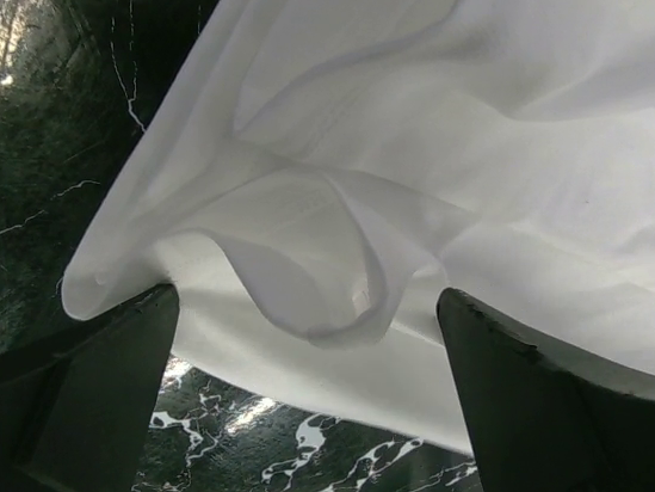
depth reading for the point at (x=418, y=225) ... 15.1 centimeters
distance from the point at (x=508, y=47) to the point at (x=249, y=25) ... 6.4 centimeters
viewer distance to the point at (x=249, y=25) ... 10.5 centimeters
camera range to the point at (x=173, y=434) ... 21.1 centimeters
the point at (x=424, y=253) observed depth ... 15.7 centimeters
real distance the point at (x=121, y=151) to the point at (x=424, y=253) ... 9.8 centimeters
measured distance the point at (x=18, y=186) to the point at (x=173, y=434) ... 13.7 centimeters
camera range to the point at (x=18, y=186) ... 11.9 centimeters
